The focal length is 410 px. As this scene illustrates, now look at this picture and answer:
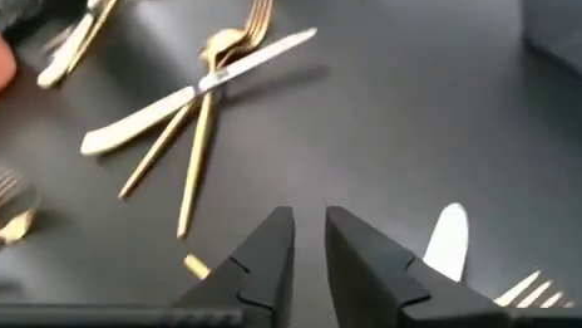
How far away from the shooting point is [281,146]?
0.890ft

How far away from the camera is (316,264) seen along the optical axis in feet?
0.72

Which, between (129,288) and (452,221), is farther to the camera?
(129,288)

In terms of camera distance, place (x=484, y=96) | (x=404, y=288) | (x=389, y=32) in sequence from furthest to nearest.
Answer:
(x=389, y=32) → (x=484, y=96) → (x=404, y=288)

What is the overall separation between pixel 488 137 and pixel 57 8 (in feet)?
1.86

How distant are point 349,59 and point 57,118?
287 mm

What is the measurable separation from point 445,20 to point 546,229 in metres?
0.16

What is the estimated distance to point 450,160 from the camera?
227mm

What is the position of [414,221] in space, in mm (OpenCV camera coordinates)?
(64, 30, 215)

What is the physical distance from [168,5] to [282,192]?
0.940 feet

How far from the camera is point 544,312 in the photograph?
0.04 m

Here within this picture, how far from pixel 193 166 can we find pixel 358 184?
117 mm

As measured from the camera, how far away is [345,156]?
25.1 centimetres

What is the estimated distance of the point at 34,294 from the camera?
27.6cm

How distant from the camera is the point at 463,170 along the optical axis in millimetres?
221

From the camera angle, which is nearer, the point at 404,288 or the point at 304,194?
the point at 404,288

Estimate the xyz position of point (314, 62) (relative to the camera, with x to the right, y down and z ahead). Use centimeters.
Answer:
(1.7, -7.6, 30.4)

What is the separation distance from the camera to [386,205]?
8.86 inches

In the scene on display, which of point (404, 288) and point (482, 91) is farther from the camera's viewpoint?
point (482, 91)

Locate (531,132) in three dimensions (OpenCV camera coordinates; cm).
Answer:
(12.7, -1.7, 22.0)

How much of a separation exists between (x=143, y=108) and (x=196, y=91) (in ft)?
0.19

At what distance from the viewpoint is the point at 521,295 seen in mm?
182

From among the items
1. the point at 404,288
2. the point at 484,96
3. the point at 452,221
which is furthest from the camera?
the point at 484,96
